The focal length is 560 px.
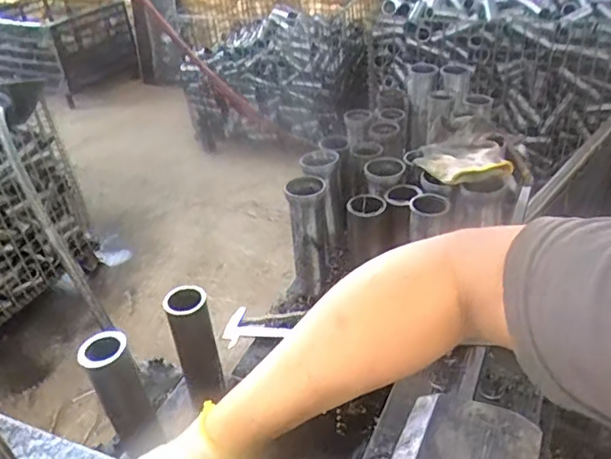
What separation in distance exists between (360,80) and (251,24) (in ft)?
2.21

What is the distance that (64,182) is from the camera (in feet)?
6.76

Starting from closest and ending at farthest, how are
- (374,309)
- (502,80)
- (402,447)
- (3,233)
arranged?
(374,309) → (402,447) → (3,233) → (502,80)

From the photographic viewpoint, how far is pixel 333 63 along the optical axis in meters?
2.38

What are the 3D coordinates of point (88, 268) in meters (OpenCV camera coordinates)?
(-0.893, 0.161, 2.293)

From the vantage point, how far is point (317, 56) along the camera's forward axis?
7.715 feet

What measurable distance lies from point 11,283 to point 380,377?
1922 mm

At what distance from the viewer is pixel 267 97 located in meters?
2.58

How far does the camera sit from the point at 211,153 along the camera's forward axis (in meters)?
2.92

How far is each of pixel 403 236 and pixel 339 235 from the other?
10.3 cm

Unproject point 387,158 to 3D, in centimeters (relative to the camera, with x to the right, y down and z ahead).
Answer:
(12.0, -10.4, 81.3)

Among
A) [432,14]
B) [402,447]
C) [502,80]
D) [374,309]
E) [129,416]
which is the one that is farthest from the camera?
[502,80]

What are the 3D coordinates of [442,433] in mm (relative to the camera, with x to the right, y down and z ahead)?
(126, 187, 510)

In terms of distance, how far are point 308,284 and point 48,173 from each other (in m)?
1.53

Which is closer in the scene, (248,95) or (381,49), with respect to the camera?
(381,49)

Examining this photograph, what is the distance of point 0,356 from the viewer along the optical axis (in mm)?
1940

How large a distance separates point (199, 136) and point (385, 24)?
42.66 inches

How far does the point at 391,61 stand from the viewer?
2219mm

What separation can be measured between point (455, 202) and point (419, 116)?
0.42 metres

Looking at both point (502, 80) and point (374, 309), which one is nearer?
point (374, 309)

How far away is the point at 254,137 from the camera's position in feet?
9.20

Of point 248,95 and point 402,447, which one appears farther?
point 248,95

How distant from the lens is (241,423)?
371 mm
